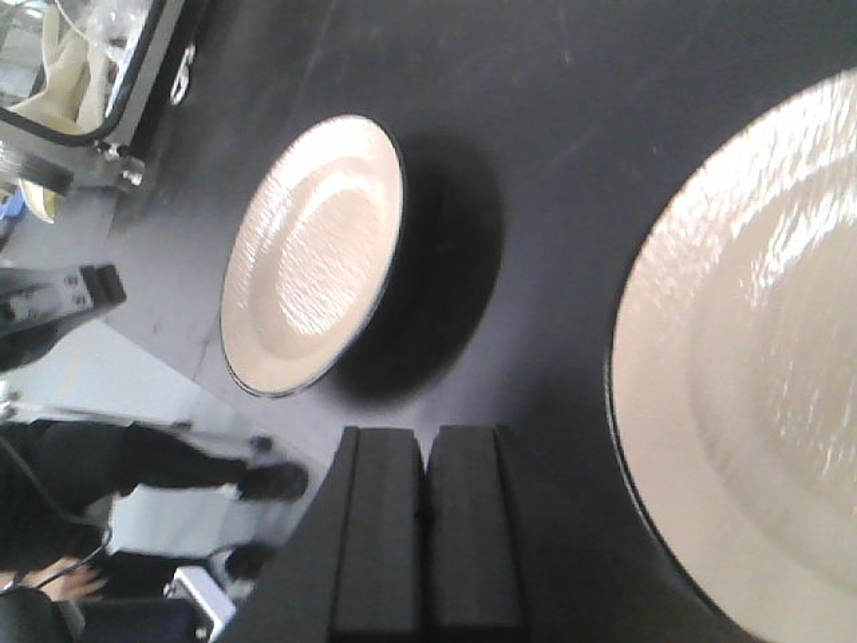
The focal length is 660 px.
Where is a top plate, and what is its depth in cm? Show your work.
Location: (316, 240)
Edges: (266, 395), (359, 116)
Size in the image = √((359 - 266)² + (395 - 116)²) = 294 px
Physical size ≈ 21.6 cm
Distance = focal length × physical size / size in the image = 660 × 21.6 / 294 = 48.5 cm
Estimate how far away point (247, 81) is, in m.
0.79
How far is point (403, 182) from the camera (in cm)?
42.5
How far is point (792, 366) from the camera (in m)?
0.26
